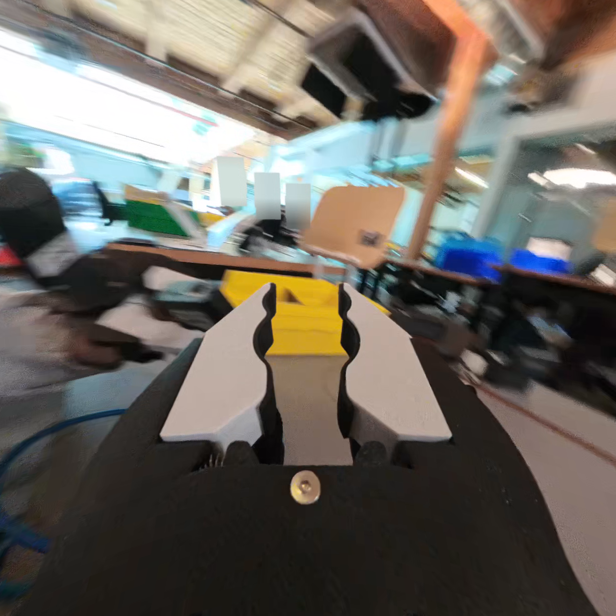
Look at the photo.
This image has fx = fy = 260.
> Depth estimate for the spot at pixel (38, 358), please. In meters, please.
about 0.250 m
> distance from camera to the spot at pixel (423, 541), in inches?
about 1.7 in
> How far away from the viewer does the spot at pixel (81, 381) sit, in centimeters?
about 31.2 cm
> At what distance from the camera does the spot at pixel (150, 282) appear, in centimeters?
about 22.9 cm
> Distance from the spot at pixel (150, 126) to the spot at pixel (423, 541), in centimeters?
about 678.7 cm
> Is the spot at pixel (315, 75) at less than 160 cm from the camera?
yes
